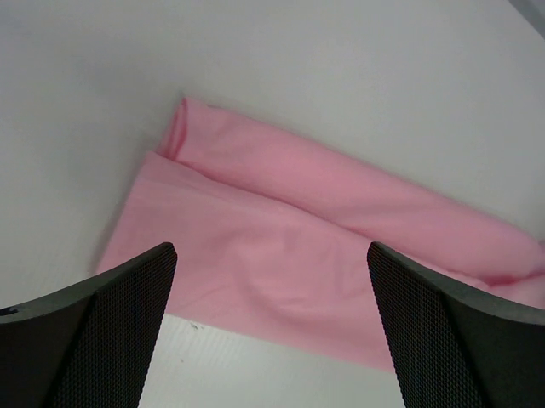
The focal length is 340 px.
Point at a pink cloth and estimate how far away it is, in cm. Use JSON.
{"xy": [271, 217], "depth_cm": 29.7}
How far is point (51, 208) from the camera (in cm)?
25.2
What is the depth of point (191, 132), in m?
0.27
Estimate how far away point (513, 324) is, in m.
0.06
